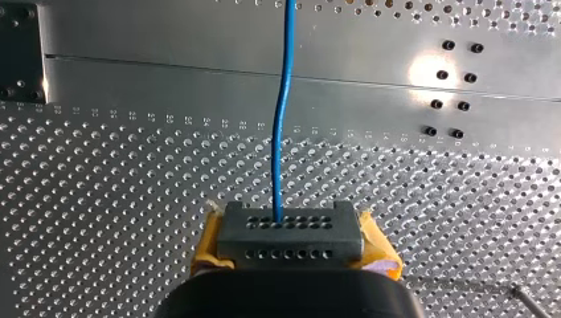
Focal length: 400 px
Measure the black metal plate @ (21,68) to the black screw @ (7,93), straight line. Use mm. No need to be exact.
32

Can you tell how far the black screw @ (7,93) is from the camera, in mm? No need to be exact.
421

